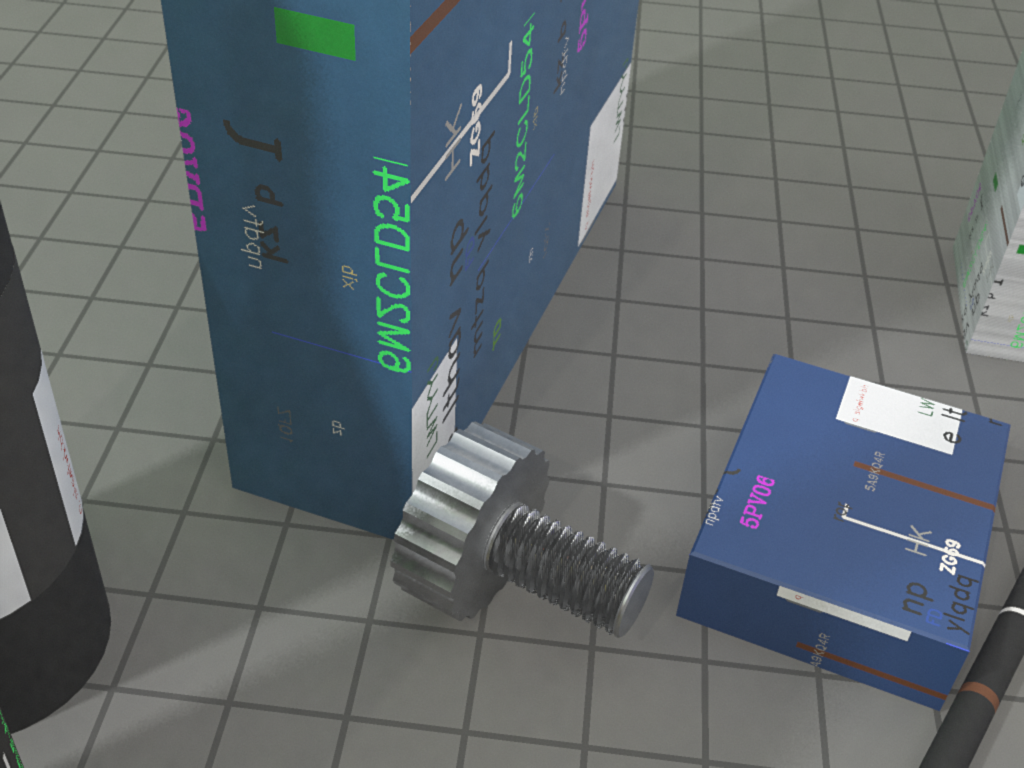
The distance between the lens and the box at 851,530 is 32 cm.
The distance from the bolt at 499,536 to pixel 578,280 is 15 cm.
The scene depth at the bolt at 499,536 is 31 cm.
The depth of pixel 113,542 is 34 cm.
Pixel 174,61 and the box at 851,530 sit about 20 cm from each other.
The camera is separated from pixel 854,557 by 32 cm.
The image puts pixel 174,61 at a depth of 27 cm.
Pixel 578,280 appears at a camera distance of 44 cm.
